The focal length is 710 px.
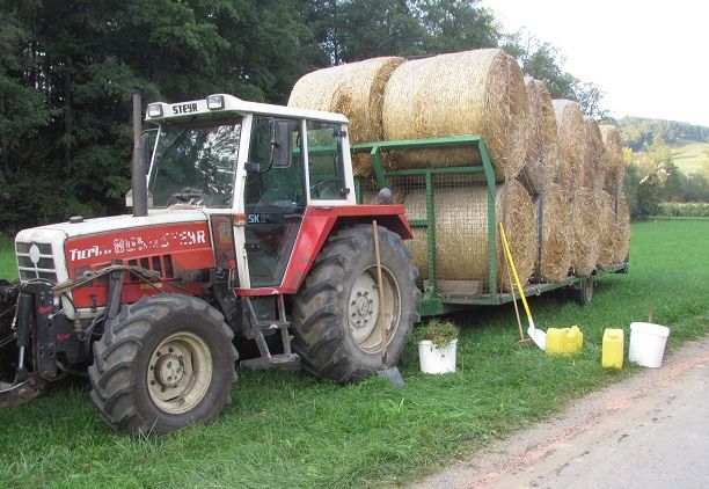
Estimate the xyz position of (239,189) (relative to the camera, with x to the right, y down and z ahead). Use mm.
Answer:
(-886, -423, 5461)

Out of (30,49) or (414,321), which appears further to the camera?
(30,49)

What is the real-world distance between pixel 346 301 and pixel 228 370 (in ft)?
4.35

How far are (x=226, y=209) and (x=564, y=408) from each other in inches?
122

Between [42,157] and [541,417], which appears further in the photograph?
[42,157]

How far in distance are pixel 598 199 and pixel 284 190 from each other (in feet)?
21.5

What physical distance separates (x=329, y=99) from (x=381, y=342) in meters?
3.16

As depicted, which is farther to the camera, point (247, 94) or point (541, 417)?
point (247, 94)

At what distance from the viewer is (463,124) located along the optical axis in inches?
299

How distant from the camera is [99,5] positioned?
22.5 metres

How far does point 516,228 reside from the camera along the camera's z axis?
324 inches

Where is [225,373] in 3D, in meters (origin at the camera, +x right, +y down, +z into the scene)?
(-0.91, 0.91, 4.98)

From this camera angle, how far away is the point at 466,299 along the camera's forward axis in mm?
7863

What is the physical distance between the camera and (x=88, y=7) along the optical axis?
22531 millimetres

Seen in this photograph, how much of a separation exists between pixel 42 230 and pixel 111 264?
56 centimetres

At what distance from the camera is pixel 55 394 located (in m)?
5.54

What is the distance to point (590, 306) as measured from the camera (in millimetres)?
10211

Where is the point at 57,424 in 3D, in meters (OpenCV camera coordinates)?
(-2.03, 1.23, 4.86)

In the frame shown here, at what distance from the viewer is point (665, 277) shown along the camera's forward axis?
1377 cm

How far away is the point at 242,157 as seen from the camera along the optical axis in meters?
5.46

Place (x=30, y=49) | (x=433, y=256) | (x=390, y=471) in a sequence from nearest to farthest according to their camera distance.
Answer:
(x=390, y=471), (x=433, y=256), (x=30, y=49)

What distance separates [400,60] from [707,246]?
1905cm

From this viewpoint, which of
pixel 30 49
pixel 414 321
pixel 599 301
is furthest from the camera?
pixel 30 49
